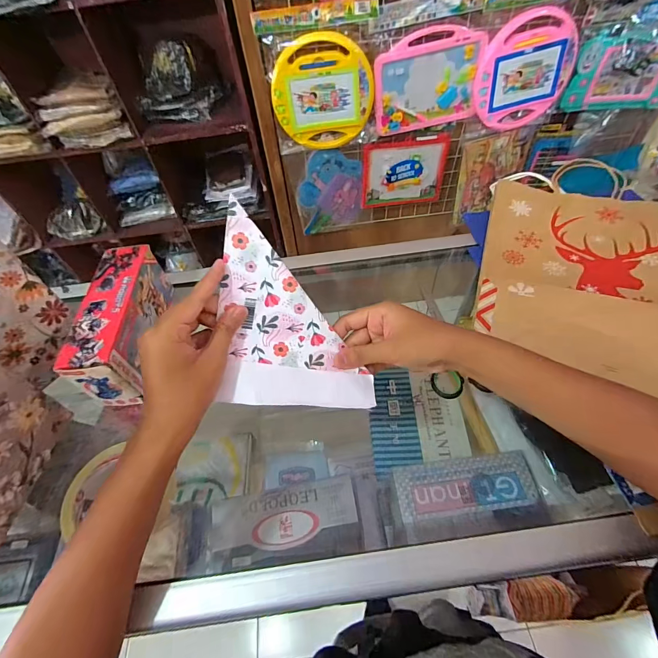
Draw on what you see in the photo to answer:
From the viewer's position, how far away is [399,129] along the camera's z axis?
1.071 meters

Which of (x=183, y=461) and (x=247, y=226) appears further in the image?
(x=183, y=461)

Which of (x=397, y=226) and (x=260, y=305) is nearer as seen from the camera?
(x=260, y=305)

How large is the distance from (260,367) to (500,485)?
1.072 feet

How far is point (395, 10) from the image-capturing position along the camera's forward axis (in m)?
0.853

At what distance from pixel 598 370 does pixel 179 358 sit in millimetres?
382

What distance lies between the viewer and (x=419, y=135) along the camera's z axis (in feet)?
3.639

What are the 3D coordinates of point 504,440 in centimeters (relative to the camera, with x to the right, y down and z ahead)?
(24.5, 15.5, 48.7)

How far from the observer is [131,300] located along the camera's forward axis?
1.197 ft

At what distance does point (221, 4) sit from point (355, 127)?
1.433 feet

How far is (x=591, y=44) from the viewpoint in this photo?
940 mm

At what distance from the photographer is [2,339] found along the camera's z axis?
0.330m

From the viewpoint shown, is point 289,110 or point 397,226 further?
point 397,226

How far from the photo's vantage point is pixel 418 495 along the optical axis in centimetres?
41.7

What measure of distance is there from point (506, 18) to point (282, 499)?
119.7 centimetres

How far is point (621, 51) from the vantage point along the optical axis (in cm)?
94.0

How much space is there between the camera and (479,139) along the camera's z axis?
110.8cm

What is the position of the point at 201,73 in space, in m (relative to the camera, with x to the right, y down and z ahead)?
(-0.439, -0.884, 1.207)

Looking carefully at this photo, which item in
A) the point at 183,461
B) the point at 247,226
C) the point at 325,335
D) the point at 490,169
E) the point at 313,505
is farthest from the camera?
the point at 490,169

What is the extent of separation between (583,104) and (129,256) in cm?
133.8

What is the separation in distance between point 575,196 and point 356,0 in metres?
0.736

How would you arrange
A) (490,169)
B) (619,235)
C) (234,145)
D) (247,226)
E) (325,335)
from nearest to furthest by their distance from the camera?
(247,226)
(325,335)
(619,235)
(490,169)
(234,145)

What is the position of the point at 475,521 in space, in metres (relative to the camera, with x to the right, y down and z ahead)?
(0.167, 0.219, 0.397)
